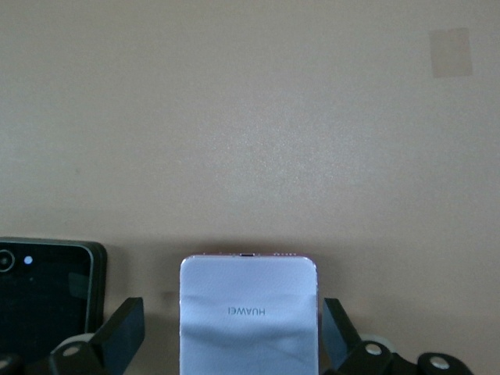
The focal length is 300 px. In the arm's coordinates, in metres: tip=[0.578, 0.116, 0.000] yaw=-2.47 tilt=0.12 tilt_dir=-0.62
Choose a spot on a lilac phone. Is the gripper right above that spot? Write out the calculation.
Lilac phone: pixel (248, 312)
Where the gripper would land: (233, 305)
Gap right in the picture ≈ 0.009 m
Gap up in the picture ≈ 0.002 m
Picture right, in the arm's axes = (cos(yaw), sin(yaw)) = (cos(-2.47), sin(-2.47)) = (-0.783, -0.622)
Picture up, in the arm's axes = (-sin(yaw), cos(yaw)) = (0.622, -0.783)
Move = gap right × picture right + gap up × picture up = 0.009 × (-0.783, -0.622) + 0.002 × (0.622, -0.783) = (-0.006, -0.007) m
Goal = tip + move = (0.578, 0.116) + (-0.006, -0.007) = (0.572, 0.109) m
Distance to move = √((-0.006)² + (-0.007)²) = 0.009 m
Lined up (within 0.02 m)? 0.009 < 0.02, so yes
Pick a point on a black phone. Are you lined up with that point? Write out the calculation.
Black phone: pixel (47, 296)
Where the gripper would land: (233, 305)
Gap right in the picture ≈ -0.105 m
Gap up in the picture ≈ 0.006 m
Picture right, in the arm's axes = (cos(yaw), sin(yaw)) = (cos(-2.47), sin(-2.47)) = (-0.783, -0.622)
Picture up, in the arm's axes = (-sin(yaw), cos(yaw)) = (0.622, -0.783)
Move = gap right × picture right + gap up × picture up = -0.105 × (-0.783, -0.622) + 0.006 × (0.622, -0.783) = (0.086, 0.061) m
Goal = tip + move = (0.578, 0.116) + (0.086, 0.061) = (0.664, 0.177) m
Distance to move = √(0.086² + 0.061²) = 0.105 m
Lined up (within 0.02 m)? 0.105 ≥ 0.02, so no
